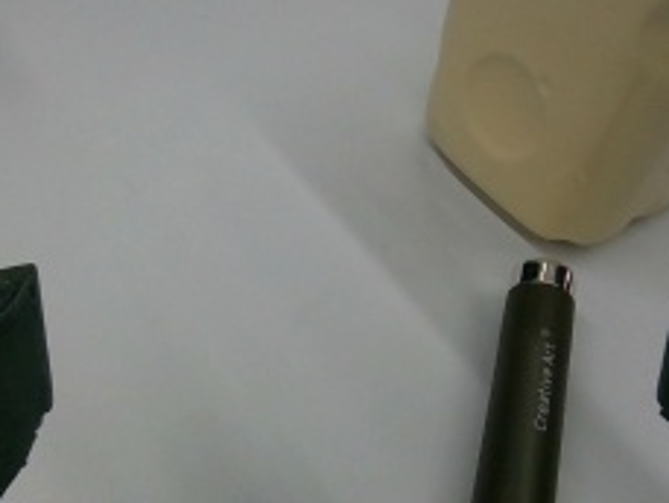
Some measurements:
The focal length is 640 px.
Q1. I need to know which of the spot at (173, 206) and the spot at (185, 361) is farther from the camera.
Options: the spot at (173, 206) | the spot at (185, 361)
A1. the spot at (173, 206)

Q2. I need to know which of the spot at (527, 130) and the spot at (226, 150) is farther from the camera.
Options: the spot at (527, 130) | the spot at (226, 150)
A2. the spot at (226, 150)

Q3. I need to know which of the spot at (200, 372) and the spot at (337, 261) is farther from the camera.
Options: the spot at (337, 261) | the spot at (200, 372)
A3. the spot at (337, 261)

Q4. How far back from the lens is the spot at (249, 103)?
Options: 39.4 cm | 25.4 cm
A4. 25.4 cm

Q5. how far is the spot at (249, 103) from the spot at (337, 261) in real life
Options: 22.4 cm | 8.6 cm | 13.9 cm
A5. 8.6 cm

